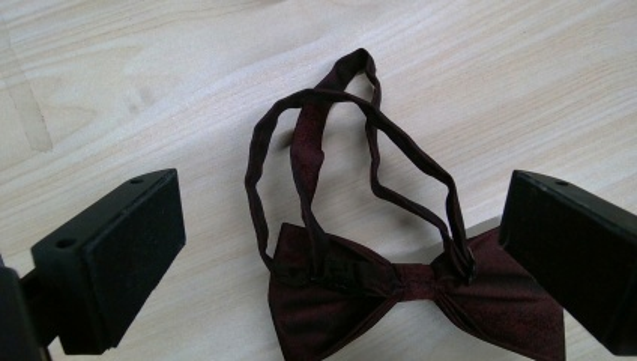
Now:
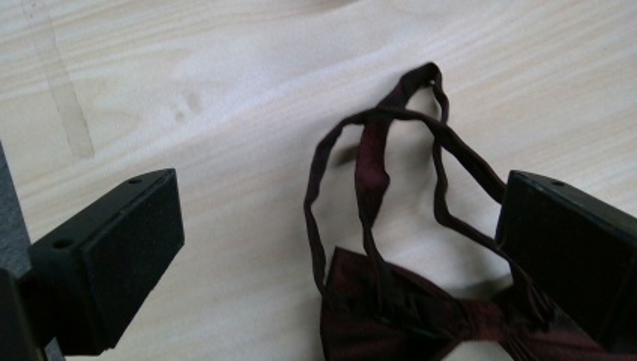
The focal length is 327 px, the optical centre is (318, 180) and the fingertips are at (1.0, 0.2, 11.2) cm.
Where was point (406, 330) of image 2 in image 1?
[343, 292]
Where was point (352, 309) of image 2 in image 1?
[293, 276]
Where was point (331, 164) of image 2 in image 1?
[275, 147]
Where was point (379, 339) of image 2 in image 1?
[322, 302]
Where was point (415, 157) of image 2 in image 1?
[353, 138]
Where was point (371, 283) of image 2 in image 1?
[310, 251]
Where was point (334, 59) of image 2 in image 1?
[276, 50]
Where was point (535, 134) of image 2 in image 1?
[465, 112]
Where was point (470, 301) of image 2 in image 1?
[406, 264]
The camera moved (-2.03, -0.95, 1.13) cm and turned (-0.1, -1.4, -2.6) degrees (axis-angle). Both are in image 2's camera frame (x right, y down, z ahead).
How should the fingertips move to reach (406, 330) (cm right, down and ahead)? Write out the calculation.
Same point in image 1: (343, 292)
Lens distortion: small
Without the rotation = (343, 292) rotated by (0.1, 1.4, 2.6) degrees = (346, 293)
Disparity in x = 346 - 406 = -60 px
Pixels from centre = 346 - 318 = 28 px
Depth = (focal length · move right - pixels from centre · move ahead) / disparity = (327 · (-2.03) - 28 · 1.13) / (-60) = (-663.81 - 31.64) / (-60) = -695.45 / (-60) = 11.6 cm
Right of the camera = (x - centre x) · depth / focal length = (406 - 318) · 11.6 / 327 = 3.1 cm
Down from the camera = (y - centre y) · depth / focal length = (330 - 180) · 11.6 / 327 = 5.3 cm
Offset = (right, down, depth) - fingertips = (3.1, 5.3, 11.6) - (1.0, 0.2, 11.2) = (2.1, 5.1, 0.4) cm
If I closed now, would that point be between the fingertips? no
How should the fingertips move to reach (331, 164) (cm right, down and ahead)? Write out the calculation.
Same point in image 1: (275, 147)
Lens distortion: small
Without the rotation = (275, 147) rotated by (0.1, 1.4, 2.6) degrees = (285, 145)
Disparity in x = 285 - 331 = -46 px
Pixels from centre = 285 - 318 = -33 px
Depth = (focal length · move right - pixels from centre · move ahead) / disparity = (327 · (-2.03) - (-33) · 1.13) / (-46) = (-663.81 - (-37.29)) / (-46) = -626.52 / (-46) = 13.6 cm
Right of the camera = (x - centre x) · depth / focal length = (331 - 318) · 13.6 / 327 = 0.5 cm
Down from the camera = (y - centre y) · depth / focal length = (164 - 180) · 13.6 / 327 = -0.7 cm
Offset = (right, down, depth) - fingertips = (0.5, -0.7, 13.6) - (1.0, 0.2, 11.2) = (-0.5, -0.9, 2.4) cm
If I closed now, would that point be between the fingertips? no
